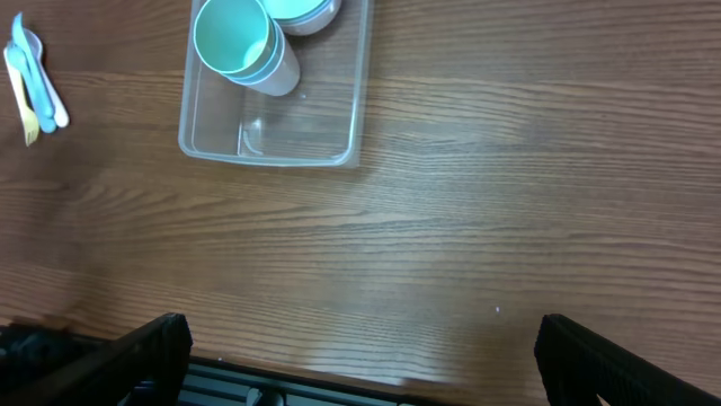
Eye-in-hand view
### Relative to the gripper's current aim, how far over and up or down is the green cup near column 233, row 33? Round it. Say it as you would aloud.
thirteen centimetres left / seven centimetres up

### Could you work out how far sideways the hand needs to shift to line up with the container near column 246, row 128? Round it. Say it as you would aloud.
fifteen centimetres left

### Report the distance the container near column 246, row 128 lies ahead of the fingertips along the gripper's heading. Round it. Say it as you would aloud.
thirty-nine centimetres

